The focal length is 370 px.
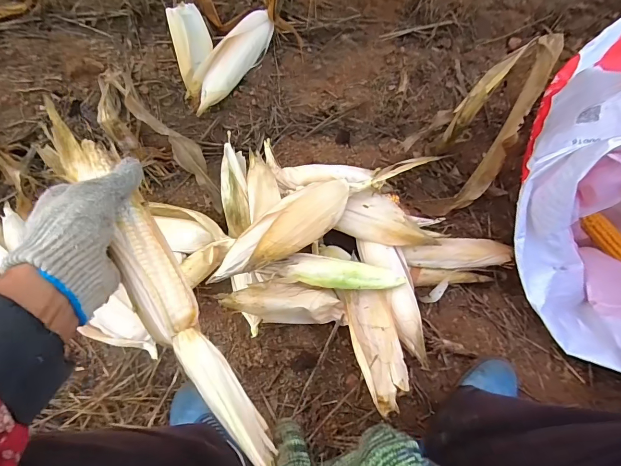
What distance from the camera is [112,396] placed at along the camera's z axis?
59.2 centimetres

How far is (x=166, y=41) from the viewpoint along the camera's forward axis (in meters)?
0.827

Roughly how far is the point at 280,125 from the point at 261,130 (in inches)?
1.69

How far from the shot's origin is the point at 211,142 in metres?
0.784

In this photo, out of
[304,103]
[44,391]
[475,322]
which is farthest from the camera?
[304,103]

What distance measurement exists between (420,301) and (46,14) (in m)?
1.028

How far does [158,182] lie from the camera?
2.415 ft

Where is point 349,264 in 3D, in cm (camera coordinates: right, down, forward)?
(6.3, 5.2, 61.0)

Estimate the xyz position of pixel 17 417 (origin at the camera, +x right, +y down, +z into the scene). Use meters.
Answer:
(-0.157, 0.099, 0.184)

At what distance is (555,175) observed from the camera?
55.1cm

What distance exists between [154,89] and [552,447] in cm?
88.2

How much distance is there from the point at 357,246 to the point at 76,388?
0.562 metres

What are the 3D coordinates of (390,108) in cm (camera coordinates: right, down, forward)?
(17.3, -27.2, 82.3)

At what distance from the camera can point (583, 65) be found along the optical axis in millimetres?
768

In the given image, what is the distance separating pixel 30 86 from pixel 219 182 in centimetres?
47.3

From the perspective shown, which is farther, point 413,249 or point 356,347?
point 413,249

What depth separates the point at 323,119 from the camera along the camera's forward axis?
2.598 feet

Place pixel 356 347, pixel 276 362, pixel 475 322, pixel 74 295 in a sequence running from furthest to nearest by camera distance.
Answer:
pixel 475 322 → pixel 276 362 → pixel 356 347 → pixel 74 295

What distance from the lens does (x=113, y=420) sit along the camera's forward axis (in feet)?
1.922

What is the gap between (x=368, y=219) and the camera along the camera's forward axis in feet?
2.193

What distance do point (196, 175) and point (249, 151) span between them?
118 mm

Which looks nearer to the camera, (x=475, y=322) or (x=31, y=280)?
(x=31, y=280)

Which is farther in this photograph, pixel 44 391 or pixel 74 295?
pixel 74 295
